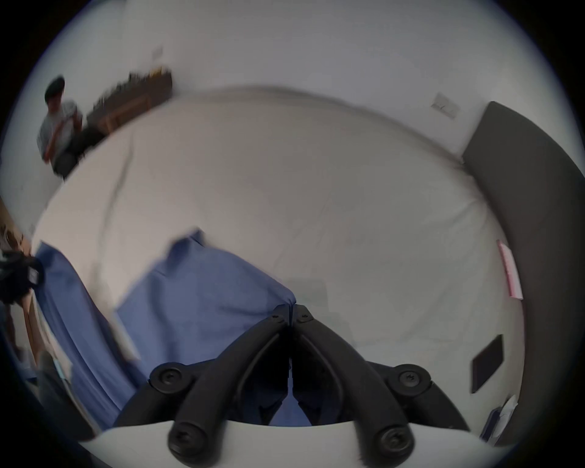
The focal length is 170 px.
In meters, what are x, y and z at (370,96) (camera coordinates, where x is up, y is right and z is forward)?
(0.774, 0.434, 0.699)

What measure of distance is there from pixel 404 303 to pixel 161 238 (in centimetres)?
38.1

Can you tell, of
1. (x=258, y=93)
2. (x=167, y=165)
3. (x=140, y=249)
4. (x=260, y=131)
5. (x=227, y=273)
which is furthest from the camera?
(x=258, y=93)

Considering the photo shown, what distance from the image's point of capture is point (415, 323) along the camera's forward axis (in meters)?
0.18

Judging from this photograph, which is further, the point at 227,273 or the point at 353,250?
the point at 353,250

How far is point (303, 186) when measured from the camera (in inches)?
12.47

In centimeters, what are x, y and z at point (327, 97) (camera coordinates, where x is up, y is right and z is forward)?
(80.0, 20.3, 79.1)

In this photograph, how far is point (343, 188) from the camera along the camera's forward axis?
32.5 cm

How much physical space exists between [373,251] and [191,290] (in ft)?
0.84

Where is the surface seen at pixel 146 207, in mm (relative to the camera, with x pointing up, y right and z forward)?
(53, -290, 261)

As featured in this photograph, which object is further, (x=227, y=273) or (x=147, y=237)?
(x=147, y=237)

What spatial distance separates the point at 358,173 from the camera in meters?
0.36

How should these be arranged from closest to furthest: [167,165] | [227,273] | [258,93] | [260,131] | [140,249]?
[227,273]
[140,249]
[167,165]
[260,131]
[258,93]

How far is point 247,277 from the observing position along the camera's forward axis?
181 mm

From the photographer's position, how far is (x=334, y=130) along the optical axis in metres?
0.51

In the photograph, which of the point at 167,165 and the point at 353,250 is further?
the point at 167,165

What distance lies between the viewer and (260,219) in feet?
0.86

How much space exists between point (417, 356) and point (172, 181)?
1.753 feet

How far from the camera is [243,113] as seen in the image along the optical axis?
0.59m

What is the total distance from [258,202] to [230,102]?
84.0 cm

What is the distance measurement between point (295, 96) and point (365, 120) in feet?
1.54

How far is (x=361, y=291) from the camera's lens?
0.686ft

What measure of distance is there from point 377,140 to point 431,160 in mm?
267
